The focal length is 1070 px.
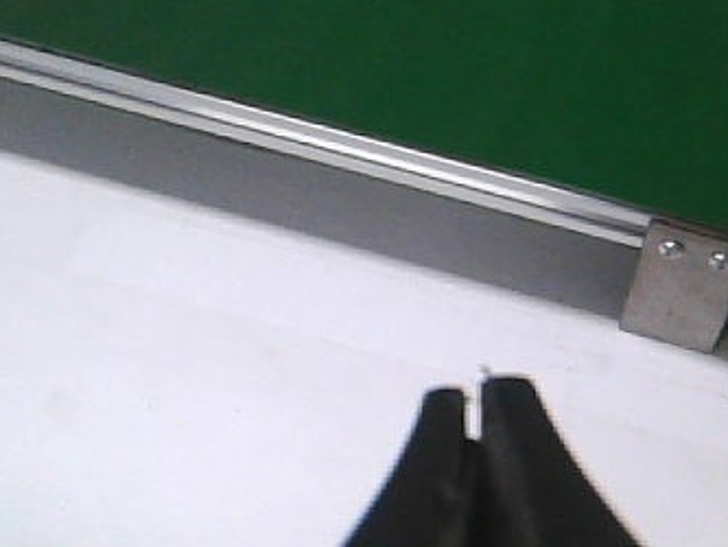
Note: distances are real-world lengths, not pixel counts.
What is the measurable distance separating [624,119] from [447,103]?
0.190 ft

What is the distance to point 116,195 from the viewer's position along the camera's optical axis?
419 millimetres

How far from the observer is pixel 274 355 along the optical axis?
1.253 feet

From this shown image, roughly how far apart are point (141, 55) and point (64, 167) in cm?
8.4

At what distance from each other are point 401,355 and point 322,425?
0.119 ft

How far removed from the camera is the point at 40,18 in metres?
0.37

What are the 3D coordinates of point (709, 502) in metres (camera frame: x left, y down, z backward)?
(-0.111, 0.074, -0.347)

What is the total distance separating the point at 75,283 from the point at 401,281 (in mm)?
116

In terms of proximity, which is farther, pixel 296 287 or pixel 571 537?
pixel 296 287

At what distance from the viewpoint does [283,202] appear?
1.359 feet

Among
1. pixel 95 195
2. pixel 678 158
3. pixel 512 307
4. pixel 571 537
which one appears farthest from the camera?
pixel 95 195

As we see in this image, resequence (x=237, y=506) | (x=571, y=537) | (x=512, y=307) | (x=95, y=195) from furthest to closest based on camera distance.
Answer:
(x=95, y=195)
(x=512, y=307)
(x=237, y=506)
(x=571, y=537)

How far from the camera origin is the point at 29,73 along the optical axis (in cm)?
37.3

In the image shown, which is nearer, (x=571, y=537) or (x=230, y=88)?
(x=571, y=537)

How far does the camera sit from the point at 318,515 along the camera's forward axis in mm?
353

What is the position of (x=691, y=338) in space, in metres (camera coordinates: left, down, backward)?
(-0.113, 0.023, -0.368)

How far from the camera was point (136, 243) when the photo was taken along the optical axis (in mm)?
407

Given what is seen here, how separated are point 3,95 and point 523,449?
1.278ft

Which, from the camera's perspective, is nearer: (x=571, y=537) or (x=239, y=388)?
(x=571, y=537)

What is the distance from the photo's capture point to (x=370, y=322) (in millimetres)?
387

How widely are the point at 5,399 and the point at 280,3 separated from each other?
0.527ft

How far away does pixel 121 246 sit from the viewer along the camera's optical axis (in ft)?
1.34

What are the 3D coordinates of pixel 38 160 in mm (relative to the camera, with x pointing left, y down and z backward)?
(125, -44, -429)
